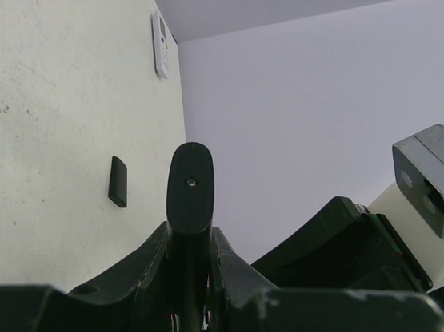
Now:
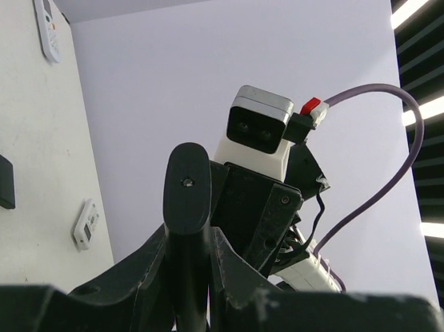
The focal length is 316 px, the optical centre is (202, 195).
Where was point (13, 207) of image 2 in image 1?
[125, 205]
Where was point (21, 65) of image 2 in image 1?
[139, 80]
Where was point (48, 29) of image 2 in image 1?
[162, 49]
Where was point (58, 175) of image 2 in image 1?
[160, 181]
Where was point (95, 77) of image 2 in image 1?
[196, 92]
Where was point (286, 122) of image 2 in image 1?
moved
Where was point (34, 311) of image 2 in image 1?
on the gripper
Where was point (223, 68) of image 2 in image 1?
[323, 82]
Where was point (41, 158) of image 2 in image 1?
[148, 164]
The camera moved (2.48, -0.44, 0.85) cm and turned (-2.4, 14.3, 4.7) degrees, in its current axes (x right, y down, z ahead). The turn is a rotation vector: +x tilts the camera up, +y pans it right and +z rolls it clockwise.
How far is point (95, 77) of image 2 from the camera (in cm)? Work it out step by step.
Same point in image 1: (196, 92)
Lens distortion: small
Corrected for the turn = (196, 92) rotated by (2.4, -14.3, -4.7) degrees = (105, 77)
Parallax in x = 105 - 95 = 10 px
Pixels from centre = 105 - 202 = -97 px
Depth = (focal length × move right - pixels from centre × move ahead) / parallax = (316 × 2.48 - (-97) × 0.85) / 10 = (783.68 - (-82.45)) / 10 = 866.13 / 10 = 86.6 cm
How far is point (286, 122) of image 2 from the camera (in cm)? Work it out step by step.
Same point in image 1: it moved, so can't triangulate
Depth by eye ≈ 22.0 cm
